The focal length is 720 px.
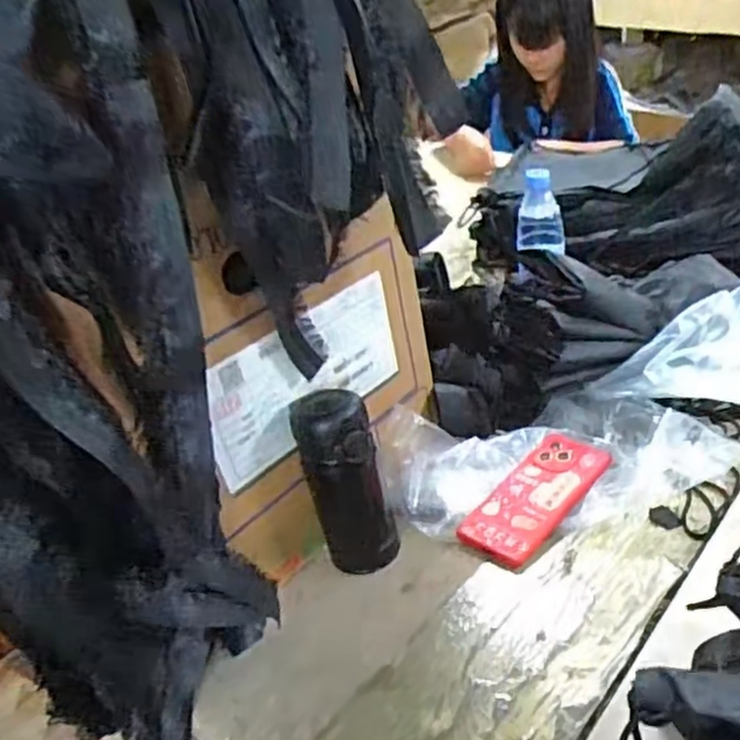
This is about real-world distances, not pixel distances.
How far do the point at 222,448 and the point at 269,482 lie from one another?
53mm

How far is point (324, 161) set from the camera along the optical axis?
51.5 centimetres

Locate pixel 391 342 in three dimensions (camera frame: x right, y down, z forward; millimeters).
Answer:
(26, -19, 697)

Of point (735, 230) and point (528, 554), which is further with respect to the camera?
point (735, 230)

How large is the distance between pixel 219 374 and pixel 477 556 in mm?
259

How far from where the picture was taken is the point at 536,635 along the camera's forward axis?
535mm

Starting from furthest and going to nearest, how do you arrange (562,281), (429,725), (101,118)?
(562,281)
(429,725)
(101,118)

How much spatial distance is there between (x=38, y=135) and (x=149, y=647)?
0.329 metres

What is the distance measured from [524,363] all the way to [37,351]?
478 millimetres

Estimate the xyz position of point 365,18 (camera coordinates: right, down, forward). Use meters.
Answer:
(0.007, -0.218, 0.546)

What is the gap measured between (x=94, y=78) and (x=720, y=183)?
2.713 ft

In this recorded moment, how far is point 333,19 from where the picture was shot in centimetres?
51.9

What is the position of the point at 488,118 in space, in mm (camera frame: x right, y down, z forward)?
(262, -492, 1606)

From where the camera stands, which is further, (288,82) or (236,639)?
(236,639)

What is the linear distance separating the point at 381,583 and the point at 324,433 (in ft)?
0.505

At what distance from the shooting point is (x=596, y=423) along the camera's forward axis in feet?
2.388

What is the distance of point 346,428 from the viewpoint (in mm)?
582

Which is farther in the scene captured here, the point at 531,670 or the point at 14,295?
the point at 531,670

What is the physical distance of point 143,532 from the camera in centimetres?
50.3

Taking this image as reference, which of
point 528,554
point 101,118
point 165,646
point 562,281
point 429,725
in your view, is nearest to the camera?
point 101,118

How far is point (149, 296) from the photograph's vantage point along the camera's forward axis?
0.485 meters

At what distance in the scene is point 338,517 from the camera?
621 millimetres

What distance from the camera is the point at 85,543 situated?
0.488m
